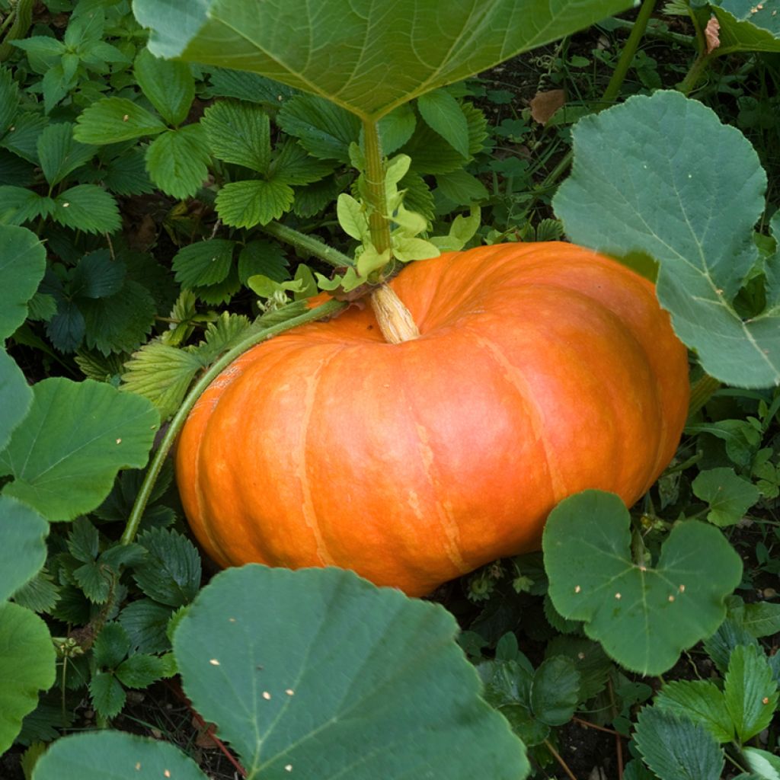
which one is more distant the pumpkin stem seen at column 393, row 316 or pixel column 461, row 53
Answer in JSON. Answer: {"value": "pumpkin stem seen at column 393, row 316"}
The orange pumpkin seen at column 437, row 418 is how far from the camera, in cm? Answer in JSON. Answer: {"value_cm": 104.8}
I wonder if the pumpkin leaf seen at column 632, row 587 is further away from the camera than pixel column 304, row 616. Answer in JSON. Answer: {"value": true}
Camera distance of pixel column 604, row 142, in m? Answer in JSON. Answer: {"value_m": 1.035}
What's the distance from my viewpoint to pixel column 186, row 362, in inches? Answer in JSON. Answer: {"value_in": 47.4}
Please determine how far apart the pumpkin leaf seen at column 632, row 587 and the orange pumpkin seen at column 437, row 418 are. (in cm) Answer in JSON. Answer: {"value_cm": 17.1}
